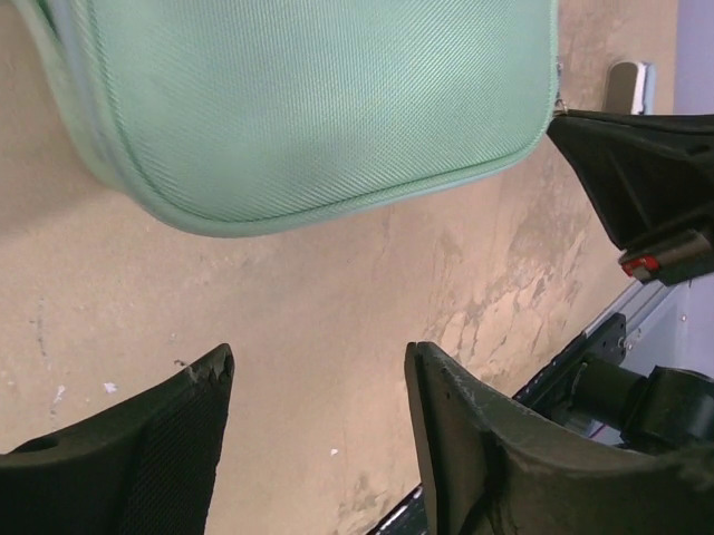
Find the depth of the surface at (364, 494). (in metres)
0.369

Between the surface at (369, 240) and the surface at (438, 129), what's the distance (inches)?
4.8

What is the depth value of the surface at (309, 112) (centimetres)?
17.2

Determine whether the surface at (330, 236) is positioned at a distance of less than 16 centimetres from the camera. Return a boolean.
False

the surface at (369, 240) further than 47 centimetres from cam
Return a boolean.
False

